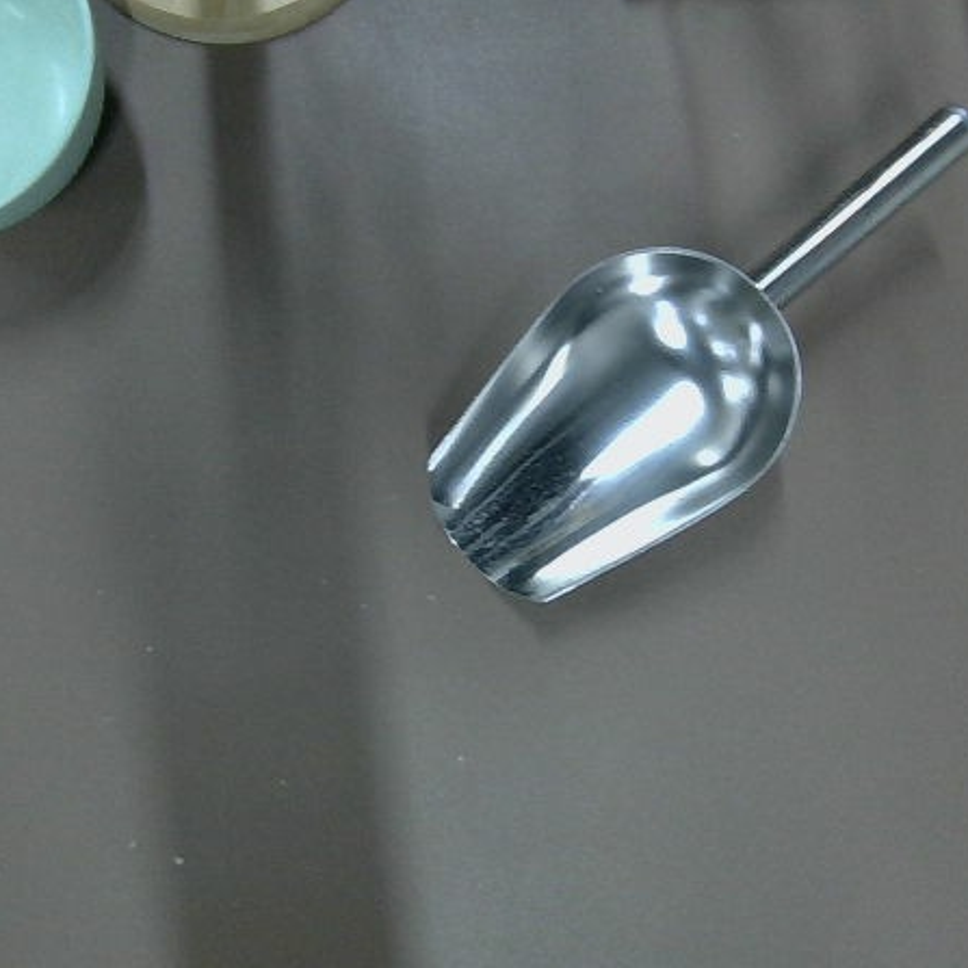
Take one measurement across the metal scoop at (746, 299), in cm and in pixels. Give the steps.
True size ≈ 22.6 cm
Opposite edges: (479, 567), (923, 123)
Size in pixels = sqrt((923 - 479)^2 + (567 - 123)^2) = 628 px
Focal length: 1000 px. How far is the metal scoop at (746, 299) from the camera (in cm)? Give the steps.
Distance from the camera = focal length * true size / size in pixels = 1000 * 22.6 / 628 = 36.0 cm
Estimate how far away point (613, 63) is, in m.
0.413
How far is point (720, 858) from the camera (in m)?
0.382
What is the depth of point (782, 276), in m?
0.358
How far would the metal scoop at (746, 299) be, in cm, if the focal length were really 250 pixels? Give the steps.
Distance from the camera = focal length * true size / size in pixels = 250 * 22.6 / 628 = 9.0 cm
